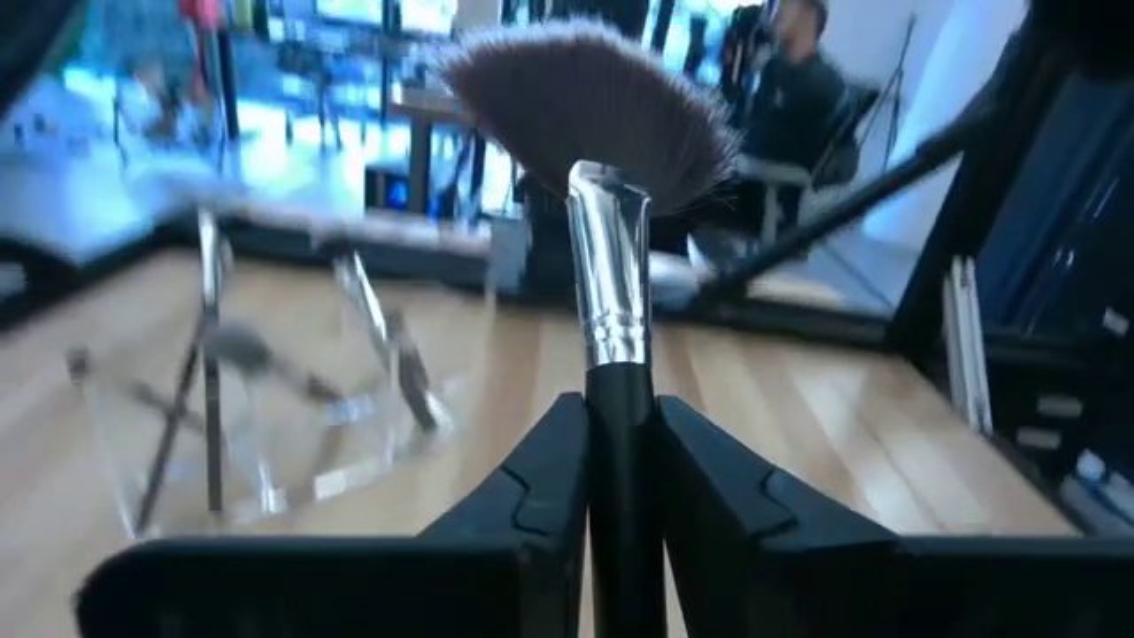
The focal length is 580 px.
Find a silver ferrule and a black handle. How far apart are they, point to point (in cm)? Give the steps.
Silver ferrule: pixel (610, 266), depth ≈ 11.0 cm
Black handle: pixel (619, 399), depth ≈ 9.9 cm
Offset in the image plane ≈ 2.4 cm
Depth offset = 11.0 - 9.9 = 1.1 cm
Total distance = √(offset in the image plane² + depth offset²) = √(2.4² + 1.1²) = 2.6 cm
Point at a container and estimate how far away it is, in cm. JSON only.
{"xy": [266, 408], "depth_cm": 36.4}
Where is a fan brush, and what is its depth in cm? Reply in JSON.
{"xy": [594, 107], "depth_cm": 12.1}
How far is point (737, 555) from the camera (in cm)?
6.4
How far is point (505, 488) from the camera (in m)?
0.069
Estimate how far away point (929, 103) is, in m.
3.459
